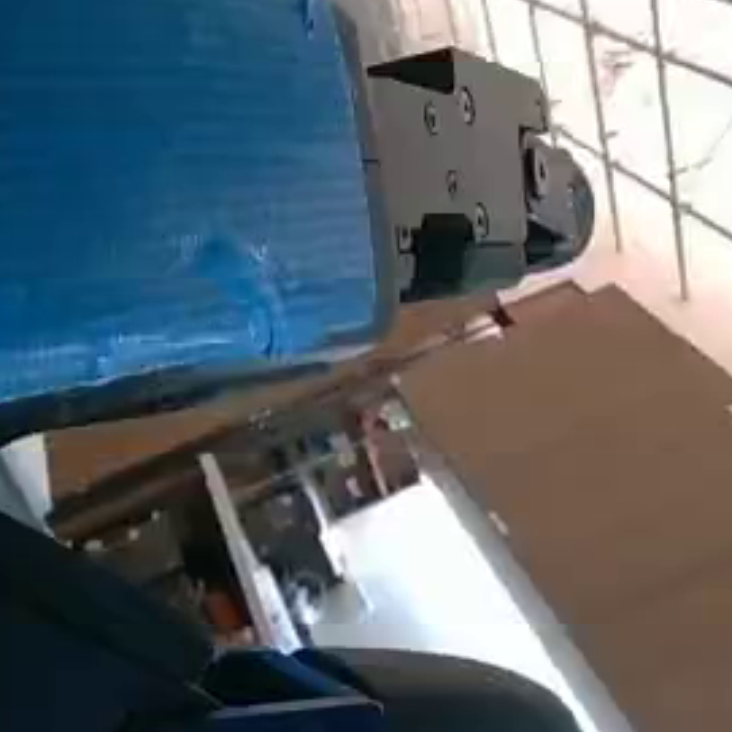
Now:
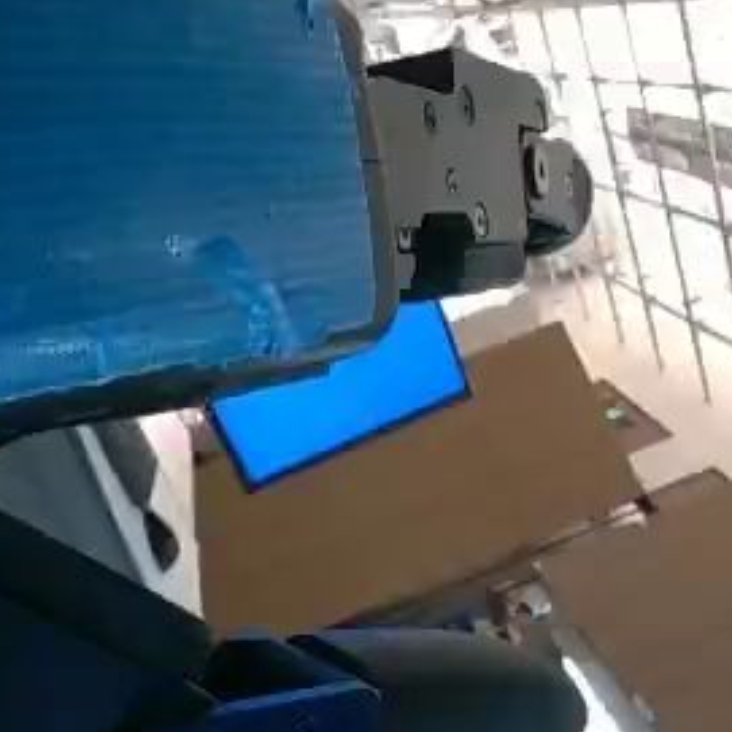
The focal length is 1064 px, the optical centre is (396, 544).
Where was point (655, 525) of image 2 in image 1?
[511, 339]
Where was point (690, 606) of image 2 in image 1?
[544, 421]
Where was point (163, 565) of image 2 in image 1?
out of view
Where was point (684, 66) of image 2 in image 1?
out of view
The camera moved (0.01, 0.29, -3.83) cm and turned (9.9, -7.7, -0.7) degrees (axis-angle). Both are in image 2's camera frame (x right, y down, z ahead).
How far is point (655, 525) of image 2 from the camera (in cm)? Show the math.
Same point in image 1: (511, 339)
Lens distortion: small
With the camera's turn undone = (511, 339) rotated by (-9.9, 7.7, 0.7) degrees = (657, 525)
Shift in x = 657 - 655 = 2 px, too small to triangulate
Depth ≈ 344.5 cm
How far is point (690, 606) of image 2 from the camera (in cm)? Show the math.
Same point in image 1: (544, 421)
Lens distortion: small
With the camera's turn undone = (544, 421) rotated by (-9.9, 7.7, 0.7) degrees = (693, 608)
Shift in x = 693 - 690 = 3 px, too small to triangulate
Depth ≈ 305.9 cm
